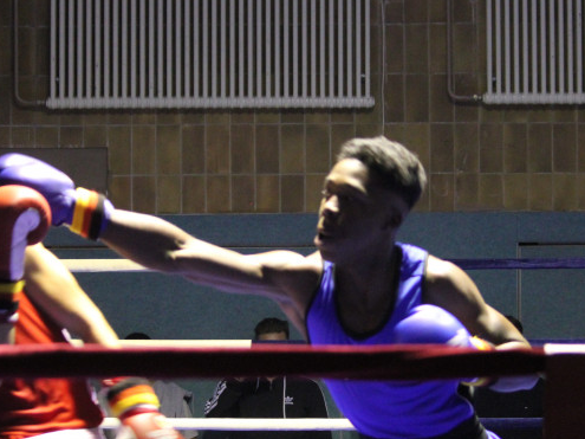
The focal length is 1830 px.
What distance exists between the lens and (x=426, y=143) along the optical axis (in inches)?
407

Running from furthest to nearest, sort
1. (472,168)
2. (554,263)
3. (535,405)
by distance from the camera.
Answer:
(472,168)
(535,405)
(554,263)

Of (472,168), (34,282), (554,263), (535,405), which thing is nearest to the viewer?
(34,282)

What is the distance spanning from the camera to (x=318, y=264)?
3.74 metres

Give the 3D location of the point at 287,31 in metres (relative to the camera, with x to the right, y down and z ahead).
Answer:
(-0.03, -1.08, 10.56)

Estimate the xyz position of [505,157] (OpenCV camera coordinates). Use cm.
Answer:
(120, -35, 1030)

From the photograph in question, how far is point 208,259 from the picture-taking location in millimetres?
3557

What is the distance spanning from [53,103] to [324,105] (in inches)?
60.7

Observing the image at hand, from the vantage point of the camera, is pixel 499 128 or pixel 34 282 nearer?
pixel 34 282

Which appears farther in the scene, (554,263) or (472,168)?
(472,168)

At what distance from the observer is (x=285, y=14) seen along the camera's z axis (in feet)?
34.5

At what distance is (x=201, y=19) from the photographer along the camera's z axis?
10.5 m

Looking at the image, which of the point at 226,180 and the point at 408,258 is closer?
the point at 408,258

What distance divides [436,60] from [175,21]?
1.52 m

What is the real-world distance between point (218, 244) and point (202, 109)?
82 cm

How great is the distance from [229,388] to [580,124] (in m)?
2.86

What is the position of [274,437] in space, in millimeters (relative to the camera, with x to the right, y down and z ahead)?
(-85, 1041, 8726)

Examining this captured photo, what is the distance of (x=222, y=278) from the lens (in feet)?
11.7

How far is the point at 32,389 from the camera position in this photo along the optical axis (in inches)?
126

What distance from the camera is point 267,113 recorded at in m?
10.5

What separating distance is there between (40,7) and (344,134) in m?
1.91

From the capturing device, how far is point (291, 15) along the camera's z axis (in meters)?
10.6

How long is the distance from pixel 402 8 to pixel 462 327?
7.12m
